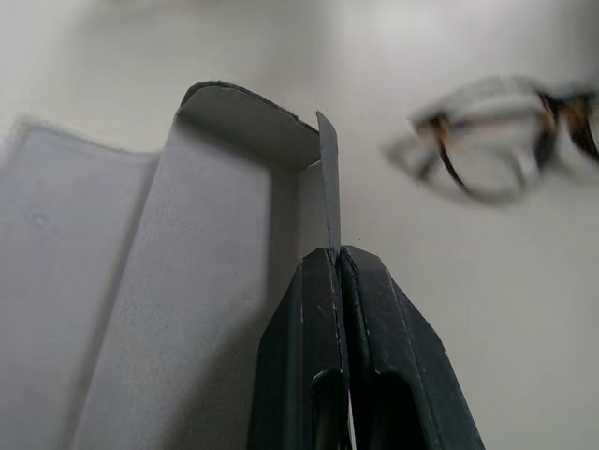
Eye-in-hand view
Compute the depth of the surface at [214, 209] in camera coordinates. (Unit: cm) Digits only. 12.1
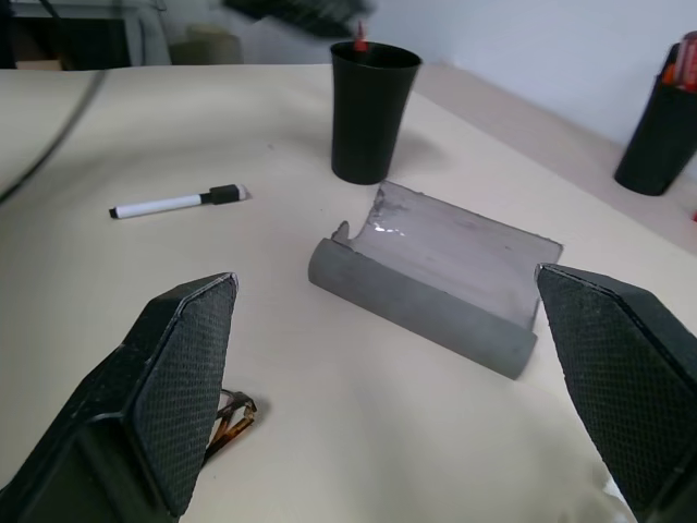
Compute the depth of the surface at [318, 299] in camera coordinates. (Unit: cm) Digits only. 29.8
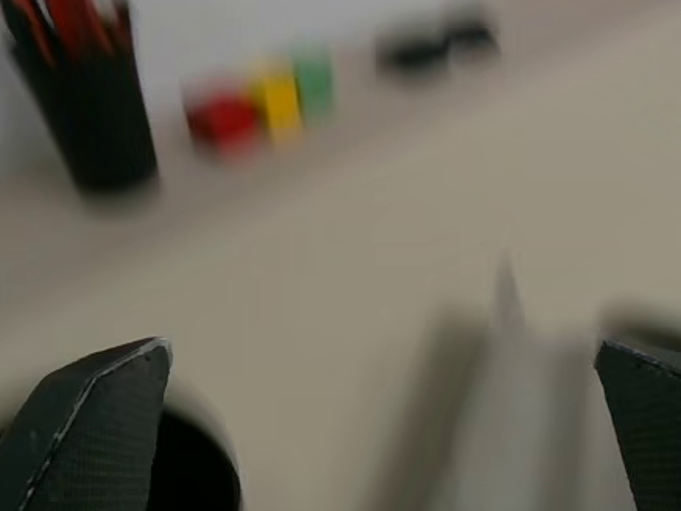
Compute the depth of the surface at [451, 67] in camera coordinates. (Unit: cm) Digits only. 60.7
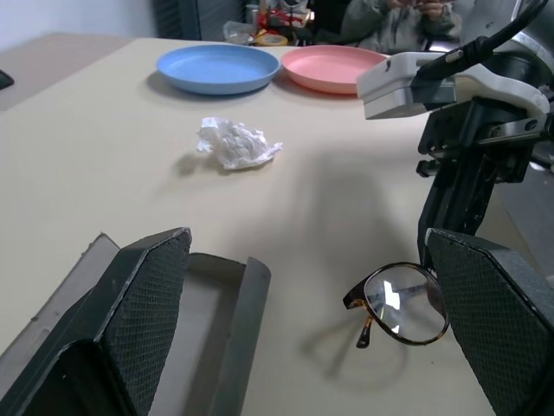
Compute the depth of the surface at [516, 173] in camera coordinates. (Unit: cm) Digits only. 19.7
